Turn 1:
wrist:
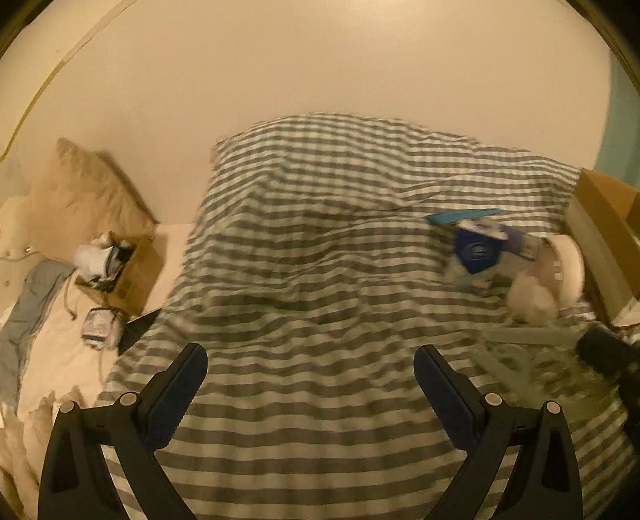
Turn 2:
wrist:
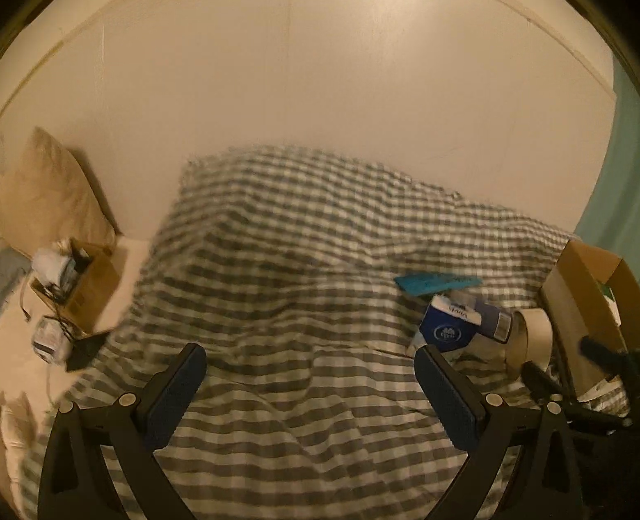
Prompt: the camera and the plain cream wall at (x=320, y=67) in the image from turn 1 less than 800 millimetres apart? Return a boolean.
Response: True

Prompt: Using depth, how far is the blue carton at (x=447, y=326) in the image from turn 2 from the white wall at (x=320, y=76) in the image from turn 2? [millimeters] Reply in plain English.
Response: It comes to 367 millimetres.

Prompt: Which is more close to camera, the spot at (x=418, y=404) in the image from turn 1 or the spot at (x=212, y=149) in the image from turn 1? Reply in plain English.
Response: The spot at (x=418, y=404) in the image from turn 1 sits closer.

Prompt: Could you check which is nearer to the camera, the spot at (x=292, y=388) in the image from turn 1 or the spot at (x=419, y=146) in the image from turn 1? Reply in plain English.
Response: The spot at (x=292, y=388) in the image from turn 1.

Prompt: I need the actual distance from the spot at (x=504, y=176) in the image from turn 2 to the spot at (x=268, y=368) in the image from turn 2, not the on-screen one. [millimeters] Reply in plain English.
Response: My estimate is 496 millimetres.

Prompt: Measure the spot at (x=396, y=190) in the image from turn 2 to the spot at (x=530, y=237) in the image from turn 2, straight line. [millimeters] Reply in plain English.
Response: I'd say 256 millimetres.

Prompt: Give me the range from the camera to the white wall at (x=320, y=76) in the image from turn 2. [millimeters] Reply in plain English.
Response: Approximately 306 millimetres.

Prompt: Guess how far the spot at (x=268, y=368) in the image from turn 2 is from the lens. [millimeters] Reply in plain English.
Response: It's roughly 205 millimetres from the lens.

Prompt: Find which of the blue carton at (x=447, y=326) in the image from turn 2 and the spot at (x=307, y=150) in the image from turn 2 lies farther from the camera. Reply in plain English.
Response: The spot at (x=307, y=150) in the image from turn 2, I'd say.

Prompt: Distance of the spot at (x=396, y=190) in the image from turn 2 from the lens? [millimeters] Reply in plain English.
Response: Roughly 361 millimetres from the viewpoint.

